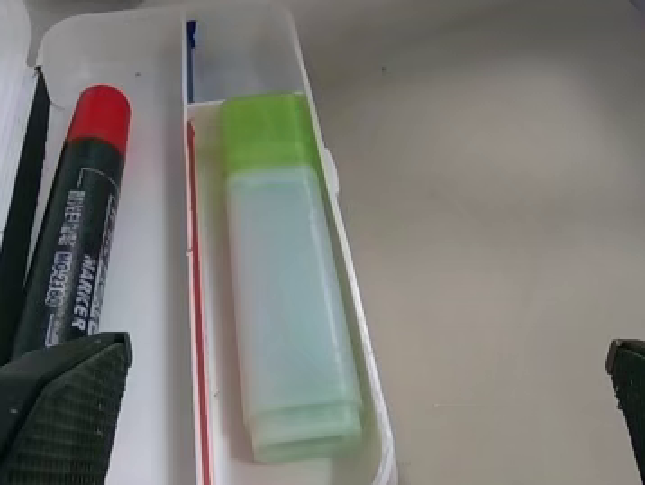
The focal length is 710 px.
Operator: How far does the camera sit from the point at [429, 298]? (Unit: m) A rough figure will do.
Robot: 0.19 m
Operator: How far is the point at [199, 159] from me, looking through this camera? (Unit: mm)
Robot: 210 mm
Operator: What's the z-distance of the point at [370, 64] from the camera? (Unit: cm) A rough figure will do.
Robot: 26 cm
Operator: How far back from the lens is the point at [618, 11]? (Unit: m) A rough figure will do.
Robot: 0.29 m
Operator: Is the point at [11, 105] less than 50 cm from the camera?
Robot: Yep
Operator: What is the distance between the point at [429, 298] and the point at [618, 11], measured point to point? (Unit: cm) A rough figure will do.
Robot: 17 cm
